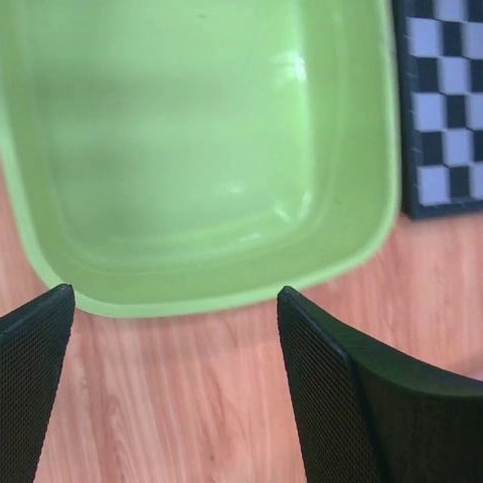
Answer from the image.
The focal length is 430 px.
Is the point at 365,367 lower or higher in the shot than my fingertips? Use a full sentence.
The point at 365,367 is lower in the shot.
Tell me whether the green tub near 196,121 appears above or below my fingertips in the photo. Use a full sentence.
In the photo, the green tub near 196,121 is above the fingertips.
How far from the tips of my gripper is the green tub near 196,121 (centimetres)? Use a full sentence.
Distance from the claw tips to the green tub near 196,121 is estimated at 23.8 centimetres.
